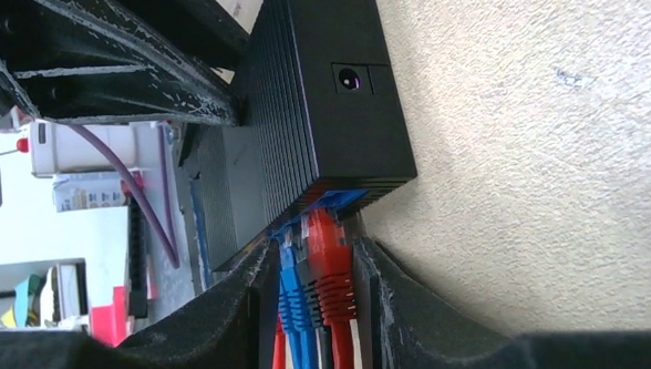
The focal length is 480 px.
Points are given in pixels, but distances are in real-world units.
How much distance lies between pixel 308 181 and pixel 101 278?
9.476 feet

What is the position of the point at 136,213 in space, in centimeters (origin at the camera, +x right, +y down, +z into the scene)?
(-28.8, 4.4, 72.9)

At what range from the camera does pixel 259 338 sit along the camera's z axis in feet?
0.320

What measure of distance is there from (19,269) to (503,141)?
10.265 feet

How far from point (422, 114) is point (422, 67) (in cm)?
1.2

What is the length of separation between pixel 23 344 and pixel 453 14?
10.6 cm

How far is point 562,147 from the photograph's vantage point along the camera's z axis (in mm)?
87

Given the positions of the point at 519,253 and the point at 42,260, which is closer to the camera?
the point at 519,253

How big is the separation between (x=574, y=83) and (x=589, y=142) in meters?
0.011

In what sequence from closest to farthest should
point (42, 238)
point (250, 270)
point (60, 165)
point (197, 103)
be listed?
1. point (250, 270)
2. point (197, 103)
3. point (60, 165)
4. point (42, 238)

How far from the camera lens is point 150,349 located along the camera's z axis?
0.222 feet

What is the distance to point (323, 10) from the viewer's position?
133 millimetres

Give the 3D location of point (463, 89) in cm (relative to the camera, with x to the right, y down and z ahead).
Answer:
(3.1, -2.2, 11.0)

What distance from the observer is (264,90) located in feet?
0.506

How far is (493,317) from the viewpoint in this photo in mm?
104

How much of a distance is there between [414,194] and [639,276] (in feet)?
0.198

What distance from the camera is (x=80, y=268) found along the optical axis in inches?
101.91

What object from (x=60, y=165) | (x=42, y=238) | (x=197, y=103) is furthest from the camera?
(x=42, y=238)

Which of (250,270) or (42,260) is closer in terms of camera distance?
(250,270)

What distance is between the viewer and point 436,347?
6.5 cm

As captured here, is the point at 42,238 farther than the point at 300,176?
Yes

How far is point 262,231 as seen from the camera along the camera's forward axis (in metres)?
0.163

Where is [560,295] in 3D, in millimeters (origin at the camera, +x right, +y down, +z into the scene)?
(44, 21, 88)
